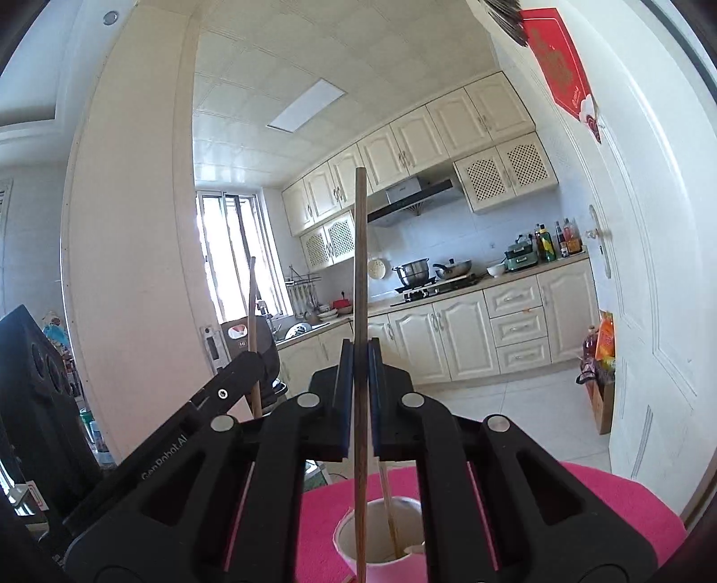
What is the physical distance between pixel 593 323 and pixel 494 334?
75.8cm

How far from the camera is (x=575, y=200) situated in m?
1.314

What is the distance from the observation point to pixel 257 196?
2772 millimetres

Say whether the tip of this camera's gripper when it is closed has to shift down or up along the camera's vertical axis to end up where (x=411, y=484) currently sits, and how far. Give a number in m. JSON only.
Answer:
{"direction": "down", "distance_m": 0.265}

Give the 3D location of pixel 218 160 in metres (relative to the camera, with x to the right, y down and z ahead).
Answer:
(-1.220, -0.979, 1.978)

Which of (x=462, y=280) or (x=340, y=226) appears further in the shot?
(x=340, y=226)

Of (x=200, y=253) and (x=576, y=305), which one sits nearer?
(x=200, y=253)

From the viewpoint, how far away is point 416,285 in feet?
7.692

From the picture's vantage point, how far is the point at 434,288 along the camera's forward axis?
7.100 ft

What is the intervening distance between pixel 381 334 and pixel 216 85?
2.239m

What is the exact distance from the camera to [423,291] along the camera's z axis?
228.1 centimetres

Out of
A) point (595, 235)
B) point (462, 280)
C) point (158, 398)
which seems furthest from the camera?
point (462, 280)

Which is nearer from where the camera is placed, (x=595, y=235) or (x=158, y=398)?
(x=158, y=398)

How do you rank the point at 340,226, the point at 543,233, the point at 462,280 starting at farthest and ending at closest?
1. the point at 340,226
2. the point at 462,280
3. the point at 543,233

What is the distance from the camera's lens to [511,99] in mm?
1555

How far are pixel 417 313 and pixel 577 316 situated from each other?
4.029 feet

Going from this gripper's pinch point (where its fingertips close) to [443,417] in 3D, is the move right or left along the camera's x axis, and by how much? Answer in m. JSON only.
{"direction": "right", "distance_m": 0.023}

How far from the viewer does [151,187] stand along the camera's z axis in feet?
1.296

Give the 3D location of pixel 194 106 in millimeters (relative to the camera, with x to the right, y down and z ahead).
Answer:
(-1053, -1066, 1257)

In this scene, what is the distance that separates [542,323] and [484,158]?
130.6 cm

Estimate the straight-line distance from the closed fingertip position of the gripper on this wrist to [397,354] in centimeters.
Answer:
225.3

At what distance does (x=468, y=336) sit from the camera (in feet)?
6.270

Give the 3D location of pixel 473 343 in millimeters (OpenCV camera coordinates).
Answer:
(838, 502, 1895)

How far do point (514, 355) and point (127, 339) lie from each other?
2100 millimetres

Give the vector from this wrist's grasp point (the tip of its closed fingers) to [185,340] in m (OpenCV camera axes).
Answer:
(-0.308, 0.076, 0.272)

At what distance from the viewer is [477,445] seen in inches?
2.52

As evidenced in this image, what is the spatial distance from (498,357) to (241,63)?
2.556 m
